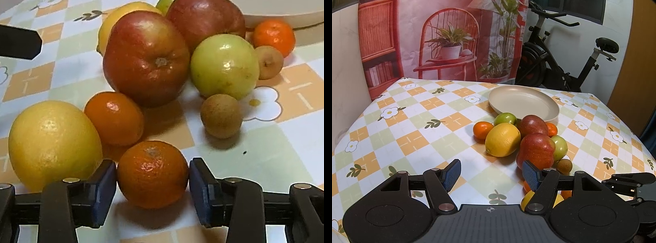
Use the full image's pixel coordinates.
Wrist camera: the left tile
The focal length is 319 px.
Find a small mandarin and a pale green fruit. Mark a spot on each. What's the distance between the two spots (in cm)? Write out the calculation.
Small mandarin: pixel (152, 174), depth ≈ 12.9 cm
Pale green fruit: pixel (224, 66), depth ≈ 19.9 cm
Difference across the image ≈ 6.8 cm
Depth difference = 19.9 − 12.9 = 7.0 cm
Straight-line distance = √(difference across the image² + depth difference²) = √(6.8² + 7.0²) = 9.8 cm
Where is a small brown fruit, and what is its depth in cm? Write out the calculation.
Pixel: (220, 115)
Edges: (217, 95), (226, 139)
Apparent span = √((226 − 217)² + (139 − 95)²) = 45 px
Actual span ≈ 2.8 cm
Distance from the camera = focal length × actual span / apparent span = 319 × 2.8 / 45 = 19.8 cm
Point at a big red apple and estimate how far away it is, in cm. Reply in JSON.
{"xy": [147, 58], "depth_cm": 19.6}
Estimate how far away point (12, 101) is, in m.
0.290
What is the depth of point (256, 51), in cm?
22.6
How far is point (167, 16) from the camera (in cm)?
24.9
